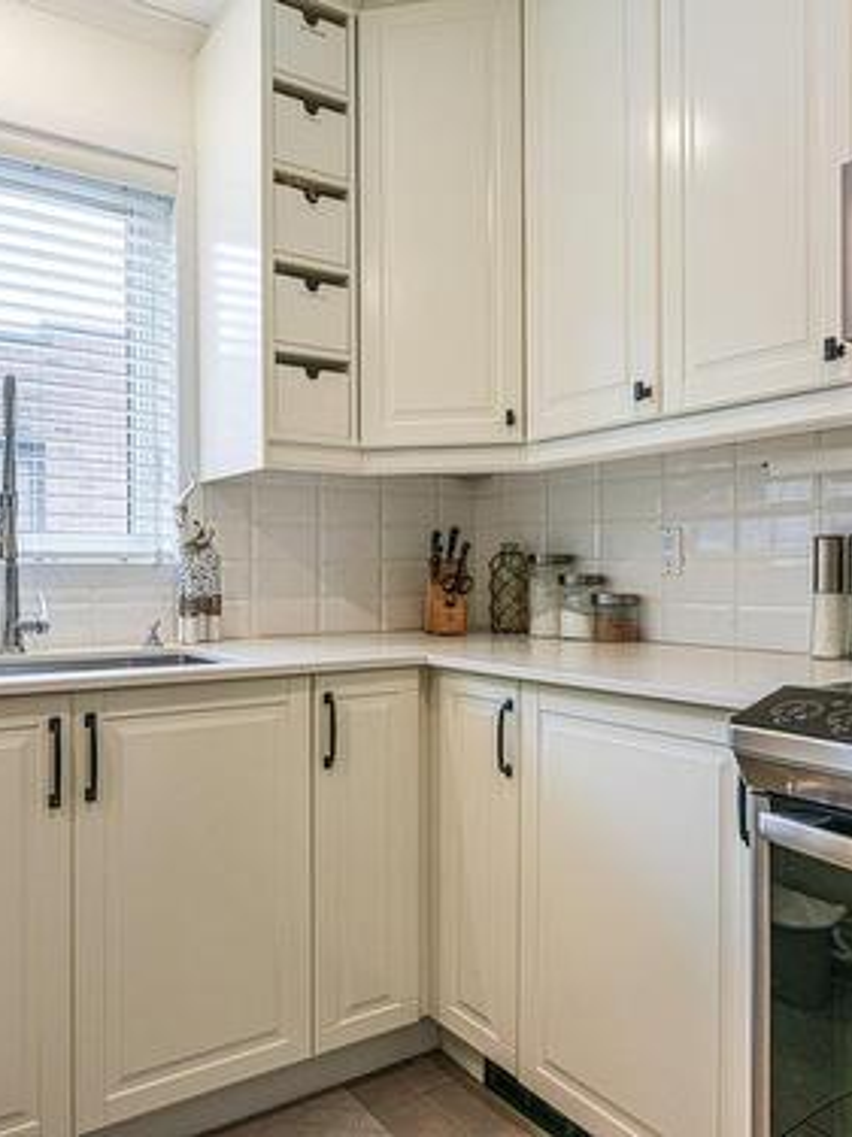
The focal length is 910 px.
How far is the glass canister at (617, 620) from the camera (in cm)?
225.4
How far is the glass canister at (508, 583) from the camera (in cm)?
260.2
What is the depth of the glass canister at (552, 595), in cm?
242.2
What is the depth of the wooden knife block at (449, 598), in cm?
257.4
